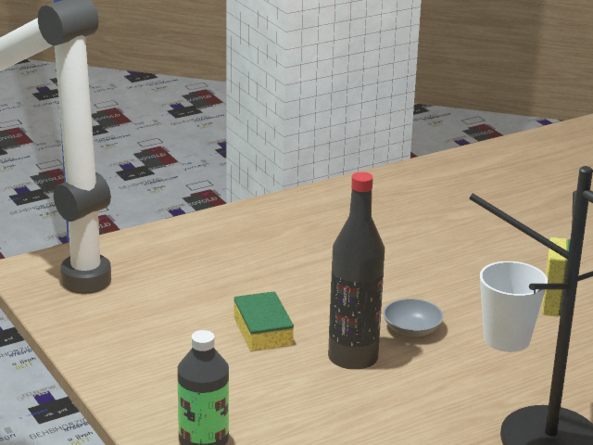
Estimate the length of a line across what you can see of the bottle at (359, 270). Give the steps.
True size: about 7.3 cm
Opposite edges: (332, 269), (383, 272)
Apparent size = sqrt((383 - 332)^2 + (272 - 269)^2) = 51 px
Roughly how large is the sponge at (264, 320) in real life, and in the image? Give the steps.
True size: about 7.9 cm
Opposite edges: (238, 324), (289, 317)
Apparent size = sqrt((289 - 238)^2 + (324 - 317)^2) = 51 px
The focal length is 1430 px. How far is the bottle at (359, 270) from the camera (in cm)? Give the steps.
Depth = focal length * true size / apparent size = 1430 * 7.3 / 51 = 204.7 cm
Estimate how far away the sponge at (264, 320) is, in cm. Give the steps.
Depth = focal length * true size / apparent size = 1430 * 7.9 / 51 = 221.5 cm
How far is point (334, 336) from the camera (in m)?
2.119
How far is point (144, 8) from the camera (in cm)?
478.4
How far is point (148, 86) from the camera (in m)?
4.786
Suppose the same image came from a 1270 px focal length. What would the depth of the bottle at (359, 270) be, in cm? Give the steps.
Depth = focal length * true size / apparent size = 1270 * 7.3 / 51 = 181.8 cm
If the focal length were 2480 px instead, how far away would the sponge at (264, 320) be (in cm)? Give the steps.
Depth = focal length * true size / apparent size = 2480 * 7.9 / 51 = 384.2 cm
